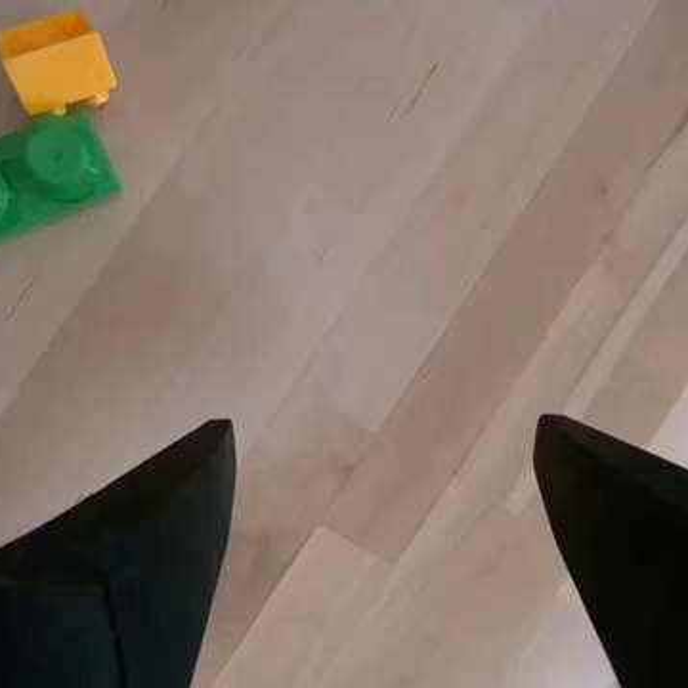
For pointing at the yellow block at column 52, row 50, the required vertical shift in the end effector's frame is up.
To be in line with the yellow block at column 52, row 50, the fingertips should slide 0.096 metres to the left.
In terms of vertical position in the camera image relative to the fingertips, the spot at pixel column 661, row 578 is further down.
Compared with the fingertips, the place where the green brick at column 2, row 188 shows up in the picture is higher.
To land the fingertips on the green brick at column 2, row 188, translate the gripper 0.112 metres to the left, 0.032 metres up and 0.110 metres forward.
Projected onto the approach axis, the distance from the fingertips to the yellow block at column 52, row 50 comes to 0.125 metres.
